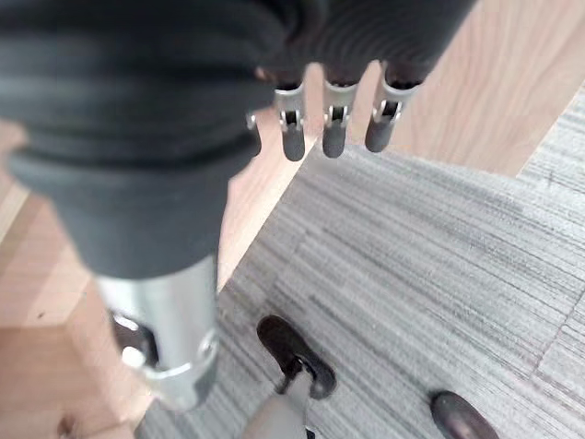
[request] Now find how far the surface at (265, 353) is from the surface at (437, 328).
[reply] 34.2cm
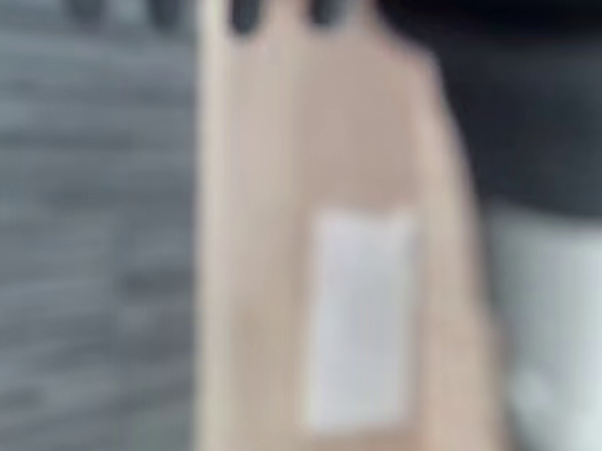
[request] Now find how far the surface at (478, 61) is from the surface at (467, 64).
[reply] 0.2cm
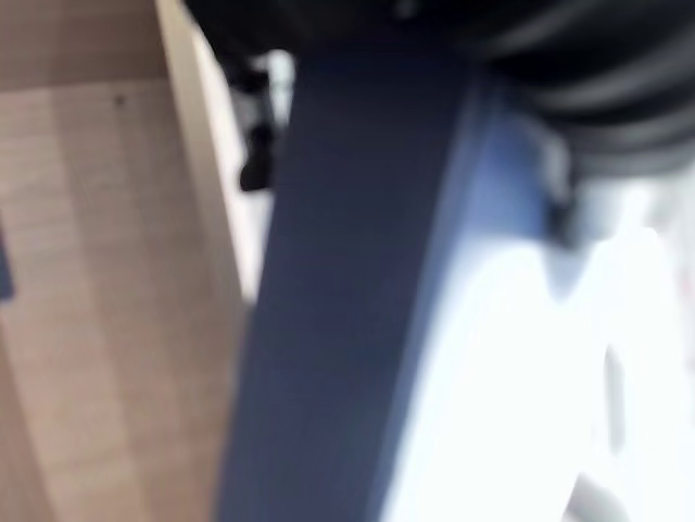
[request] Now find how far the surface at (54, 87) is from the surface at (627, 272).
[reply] 45.2cm
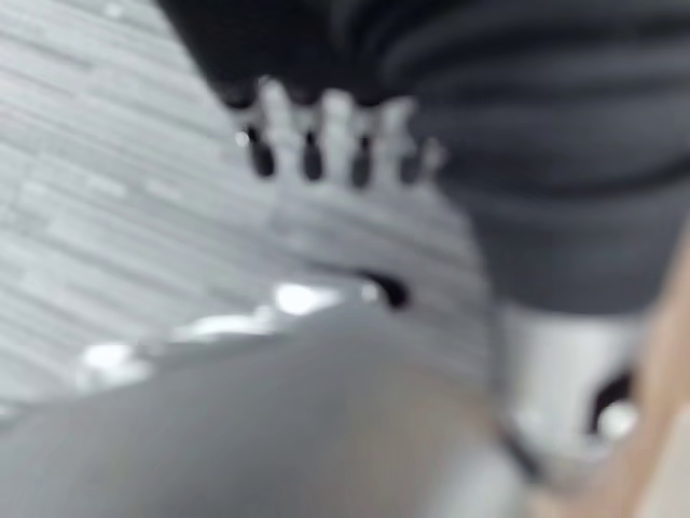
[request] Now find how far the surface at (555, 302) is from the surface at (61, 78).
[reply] 81.3cm
